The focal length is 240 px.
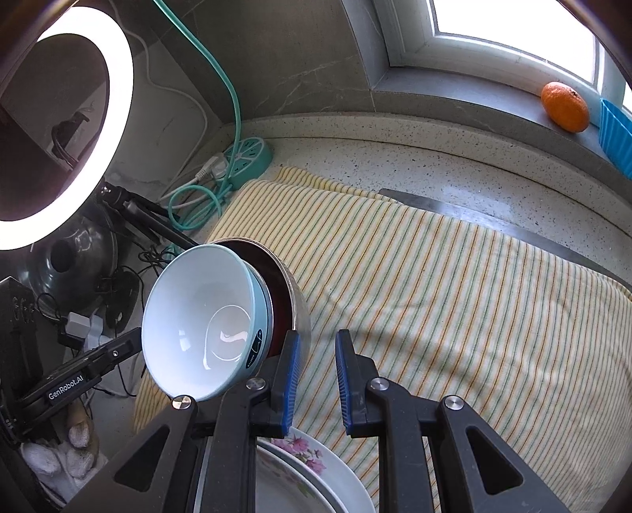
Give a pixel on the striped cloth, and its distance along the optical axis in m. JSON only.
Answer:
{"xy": [454, 296], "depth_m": 0.181}

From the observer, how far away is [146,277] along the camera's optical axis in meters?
0.39

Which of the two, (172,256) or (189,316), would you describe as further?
(172,256)

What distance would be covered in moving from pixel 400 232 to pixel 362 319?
9.2 cm

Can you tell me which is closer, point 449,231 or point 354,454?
point 354,454

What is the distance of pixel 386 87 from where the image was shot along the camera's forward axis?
25.4cm

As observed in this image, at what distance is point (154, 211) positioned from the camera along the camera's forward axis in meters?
0.34

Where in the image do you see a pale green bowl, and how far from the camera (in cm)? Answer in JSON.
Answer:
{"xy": [197, 299], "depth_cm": 17.5}

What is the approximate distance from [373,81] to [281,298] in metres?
0.32

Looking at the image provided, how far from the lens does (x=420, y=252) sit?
0.684 ft

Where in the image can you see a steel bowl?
(301,311)

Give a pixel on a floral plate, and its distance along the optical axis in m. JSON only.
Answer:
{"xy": [308, 457], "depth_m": 0.146}

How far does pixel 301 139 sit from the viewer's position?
39.2 centimetres

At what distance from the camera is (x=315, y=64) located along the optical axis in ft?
0.82

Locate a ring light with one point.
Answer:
(118,118)

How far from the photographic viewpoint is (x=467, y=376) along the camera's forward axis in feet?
0.49

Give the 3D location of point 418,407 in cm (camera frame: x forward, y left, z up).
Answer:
(6.9, -3.4, -4.5)

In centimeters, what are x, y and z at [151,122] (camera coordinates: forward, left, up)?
(31.6, 31.5, 28.9)

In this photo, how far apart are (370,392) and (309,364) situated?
0.429 ft

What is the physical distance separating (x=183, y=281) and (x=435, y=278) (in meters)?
0.21

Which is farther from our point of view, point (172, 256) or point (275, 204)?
point (172, 256)

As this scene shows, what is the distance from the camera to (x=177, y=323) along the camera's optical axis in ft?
0.56
